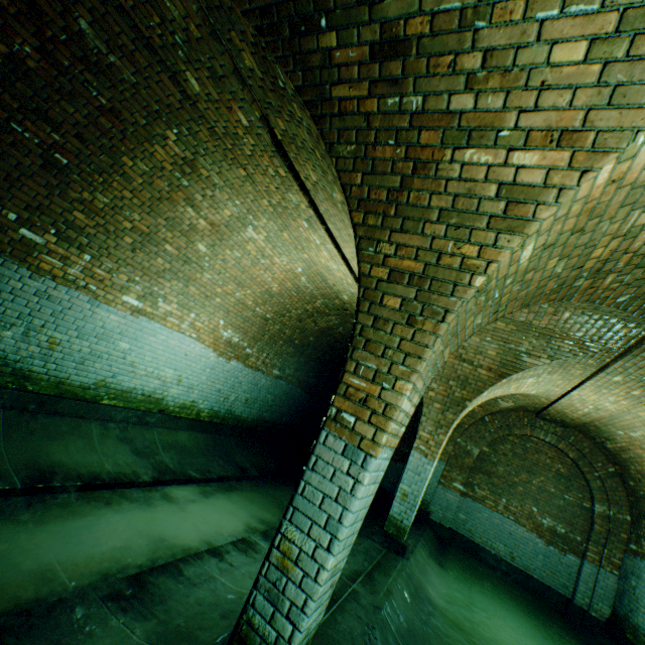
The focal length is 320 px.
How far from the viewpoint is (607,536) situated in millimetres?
8469

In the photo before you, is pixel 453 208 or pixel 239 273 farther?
pixel 239 273

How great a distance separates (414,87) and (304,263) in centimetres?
484

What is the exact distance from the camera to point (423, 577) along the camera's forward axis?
6.06 meters

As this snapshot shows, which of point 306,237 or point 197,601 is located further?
point 306,237

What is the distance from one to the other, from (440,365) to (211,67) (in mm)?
3416

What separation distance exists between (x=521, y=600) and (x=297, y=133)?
1198 cm

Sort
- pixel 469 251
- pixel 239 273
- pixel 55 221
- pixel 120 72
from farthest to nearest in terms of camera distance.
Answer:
pixel 239 273
pixel 55 221
pixel 120 72
pixel 469 251

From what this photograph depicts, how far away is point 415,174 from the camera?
221 centimetres

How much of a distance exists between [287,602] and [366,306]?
2.02m

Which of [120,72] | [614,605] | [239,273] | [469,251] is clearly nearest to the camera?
[469,251]

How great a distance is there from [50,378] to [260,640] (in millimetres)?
4830

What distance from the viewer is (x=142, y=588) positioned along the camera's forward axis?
3.08 metres

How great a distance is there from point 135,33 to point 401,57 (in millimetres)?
2832

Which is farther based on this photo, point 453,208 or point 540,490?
point 540,490

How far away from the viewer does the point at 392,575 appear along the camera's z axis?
16.6ft

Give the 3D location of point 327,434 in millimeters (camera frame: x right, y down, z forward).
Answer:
(33, 814, 2336)

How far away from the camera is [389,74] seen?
2.06m

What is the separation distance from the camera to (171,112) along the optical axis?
3.87 meters

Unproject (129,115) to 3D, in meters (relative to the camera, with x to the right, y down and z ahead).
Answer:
(-2.32, -2.49, 3.88)

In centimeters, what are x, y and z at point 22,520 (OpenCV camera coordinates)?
(-313, 207, 337)

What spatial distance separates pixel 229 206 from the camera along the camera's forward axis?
5277 millimetres

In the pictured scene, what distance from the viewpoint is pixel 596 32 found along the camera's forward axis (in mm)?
1504
